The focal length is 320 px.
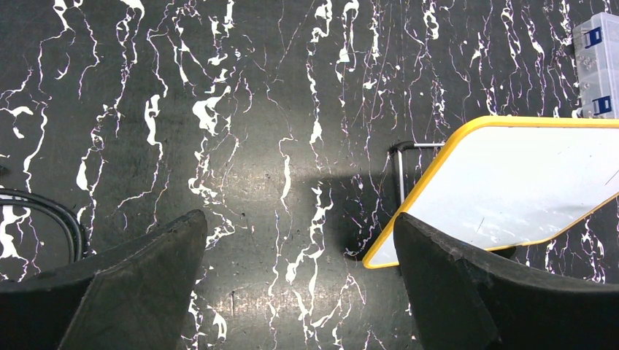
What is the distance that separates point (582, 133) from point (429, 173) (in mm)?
126

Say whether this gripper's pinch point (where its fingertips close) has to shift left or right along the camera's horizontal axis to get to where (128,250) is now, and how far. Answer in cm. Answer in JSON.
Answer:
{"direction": "left", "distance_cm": 5.0}

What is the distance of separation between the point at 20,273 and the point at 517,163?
429mm

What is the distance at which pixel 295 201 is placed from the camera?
1.166 feet

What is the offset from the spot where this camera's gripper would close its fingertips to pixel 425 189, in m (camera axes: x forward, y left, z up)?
(0.100, -0.099, 0.009)

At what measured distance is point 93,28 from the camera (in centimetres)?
30.9

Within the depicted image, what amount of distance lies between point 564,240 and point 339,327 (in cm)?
39.8

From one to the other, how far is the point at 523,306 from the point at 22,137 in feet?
1.23

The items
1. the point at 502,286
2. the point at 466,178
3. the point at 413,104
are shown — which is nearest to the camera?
the point at 502,286

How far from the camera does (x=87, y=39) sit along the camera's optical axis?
30.6 cm

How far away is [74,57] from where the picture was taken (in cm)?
30.1

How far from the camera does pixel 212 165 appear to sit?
0.33 meters

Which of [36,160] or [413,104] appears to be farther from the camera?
[413,104]

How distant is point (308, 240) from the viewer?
35.5cm

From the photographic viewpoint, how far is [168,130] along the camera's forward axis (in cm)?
32.1

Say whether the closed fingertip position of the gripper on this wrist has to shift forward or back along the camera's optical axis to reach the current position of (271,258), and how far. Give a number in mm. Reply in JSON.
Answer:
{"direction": "forward", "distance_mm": 190}

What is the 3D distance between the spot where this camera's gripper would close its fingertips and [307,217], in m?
0.21

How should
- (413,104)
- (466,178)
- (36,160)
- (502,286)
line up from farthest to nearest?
(413,104) > (36,160) > (466,178) > (502,286)

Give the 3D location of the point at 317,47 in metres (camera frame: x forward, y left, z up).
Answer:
(0.388, -0.017, 0.161)

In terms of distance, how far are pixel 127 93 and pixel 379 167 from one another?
293 millimetres

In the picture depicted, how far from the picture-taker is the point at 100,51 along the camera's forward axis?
1.013 feet

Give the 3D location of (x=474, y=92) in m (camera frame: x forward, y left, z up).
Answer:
(0.463, -0.253, 0.126)

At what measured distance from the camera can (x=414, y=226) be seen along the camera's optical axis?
0.12m

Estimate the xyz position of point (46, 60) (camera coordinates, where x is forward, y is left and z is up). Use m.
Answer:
(0.293, 0.242, 0.110)

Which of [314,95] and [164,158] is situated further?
[314,95]

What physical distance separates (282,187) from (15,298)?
302 millimetres

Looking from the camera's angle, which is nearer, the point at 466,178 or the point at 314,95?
the point at 466,178
